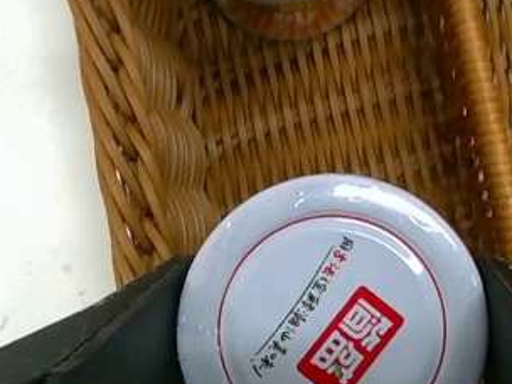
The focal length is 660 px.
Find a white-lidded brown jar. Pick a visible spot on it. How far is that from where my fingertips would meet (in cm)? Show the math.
Where the fingertips would meet: at (335, 272), depth ≈ 14.9 cm
White-lidded brown jar: at (332, 330), depth ≈ 12.2 cm
Forward = object depth − fingertip depth = 12.2 − 14.9 = -2.7 cm
Right of the fingertips ≈ 0.0 cm
Down from the fingertips ≈ 0.8 cm
Total distance = √(forward² + right² + down²) = √((-2.7)² + 0.0² + 0.8²) = 2.8 cm
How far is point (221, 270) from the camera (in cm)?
12.4
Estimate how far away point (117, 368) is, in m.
0.104
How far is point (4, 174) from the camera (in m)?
0.236
